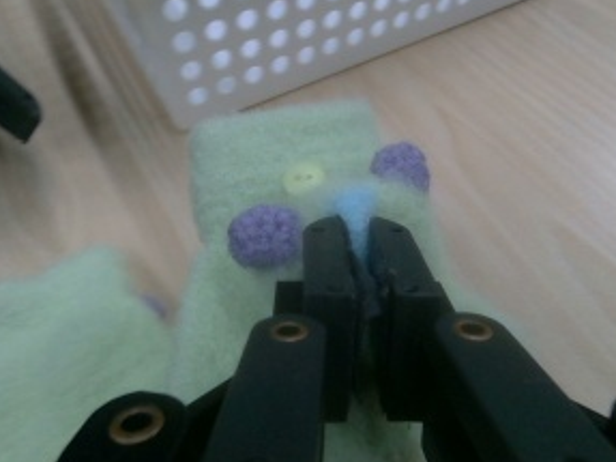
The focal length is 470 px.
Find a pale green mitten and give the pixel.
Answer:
(316, 181)

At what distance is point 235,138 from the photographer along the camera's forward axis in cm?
18.1

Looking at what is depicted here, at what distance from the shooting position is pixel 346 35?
0.239 meters

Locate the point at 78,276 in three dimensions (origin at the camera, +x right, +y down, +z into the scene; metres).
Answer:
(-0.089, 0.017, 0.179)

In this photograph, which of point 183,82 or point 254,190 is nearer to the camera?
point 254,190

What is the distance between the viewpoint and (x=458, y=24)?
0.909 feet

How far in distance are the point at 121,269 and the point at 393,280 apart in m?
0.135

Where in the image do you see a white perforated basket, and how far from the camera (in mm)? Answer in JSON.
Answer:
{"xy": [327, 31], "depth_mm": 230}

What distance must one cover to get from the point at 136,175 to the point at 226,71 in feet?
0.218

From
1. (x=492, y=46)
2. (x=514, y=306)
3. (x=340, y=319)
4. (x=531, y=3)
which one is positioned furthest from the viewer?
(x=531, y=3)

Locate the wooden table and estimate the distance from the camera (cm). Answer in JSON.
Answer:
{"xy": [606, 181], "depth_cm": 22.1}

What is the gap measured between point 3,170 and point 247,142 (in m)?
0.138

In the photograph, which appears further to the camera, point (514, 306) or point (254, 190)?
point (514, 306)

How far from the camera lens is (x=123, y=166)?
9.05 inches

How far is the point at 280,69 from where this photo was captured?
0.772ft

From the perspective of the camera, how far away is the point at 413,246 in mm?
95

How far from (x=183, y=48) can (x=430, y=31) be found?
0.148 m

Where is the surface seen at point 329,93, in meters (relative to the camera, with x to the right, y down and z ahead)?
(0.012, -0.075, 0.253)

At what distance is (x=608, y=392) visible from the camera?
0.171m

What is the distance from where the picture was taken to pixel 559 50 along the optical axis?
10.62 inches
